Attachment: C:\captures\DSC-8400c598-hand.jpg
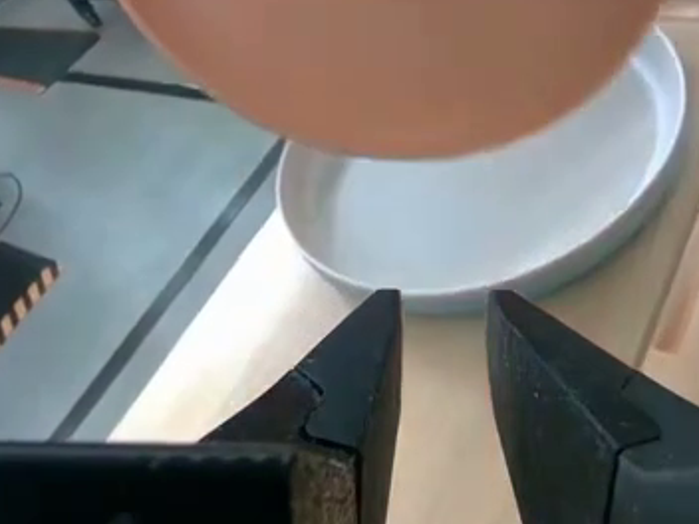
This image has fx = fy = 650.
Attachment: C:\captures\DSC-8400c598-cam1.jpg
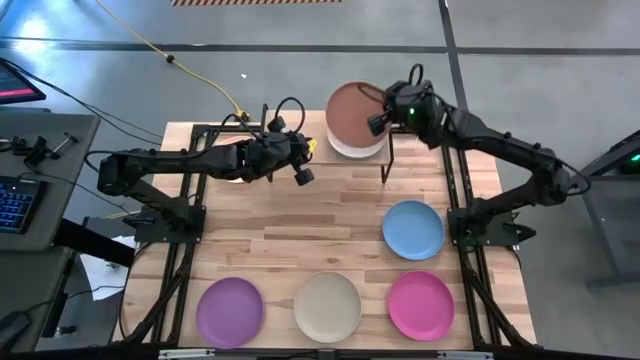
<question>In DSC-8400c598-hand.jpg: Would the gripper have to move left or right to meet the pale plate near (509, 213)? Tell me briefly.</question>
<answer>Right, no doubt.</answer>
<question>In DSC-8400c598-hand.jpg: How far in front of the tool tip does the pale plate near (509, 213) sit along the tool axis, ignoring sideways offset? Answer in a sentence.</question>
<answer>I'd say 16.4 cm.</answer>
